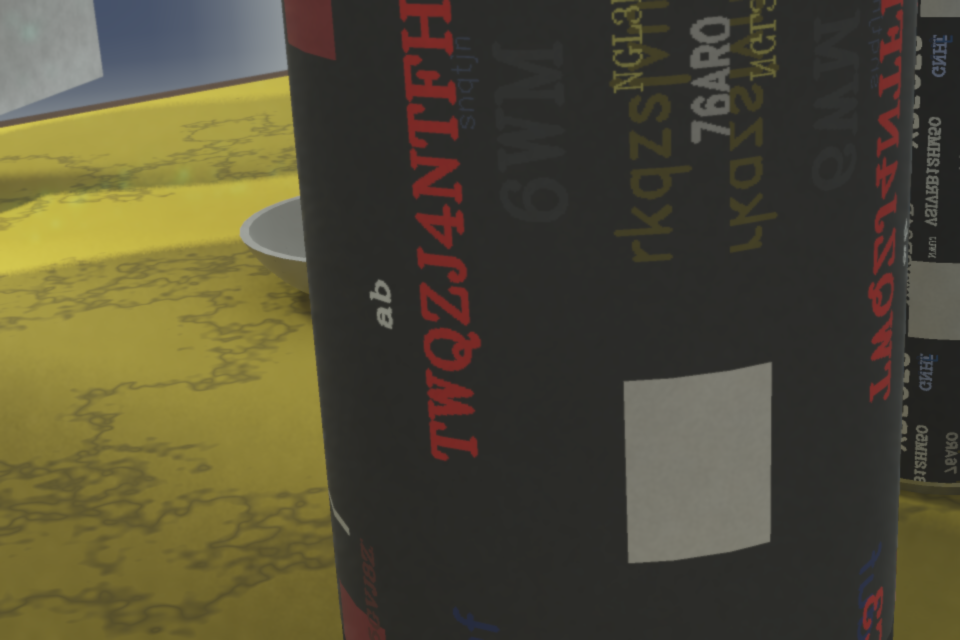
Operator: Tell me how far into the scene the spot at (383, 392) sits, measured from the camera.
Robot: 21.3 cm
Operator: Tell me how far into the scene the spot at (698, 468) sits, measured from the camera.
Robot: 20.2 cm
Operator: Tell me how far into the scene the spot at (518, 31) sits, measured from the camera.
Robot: 18.4 cm
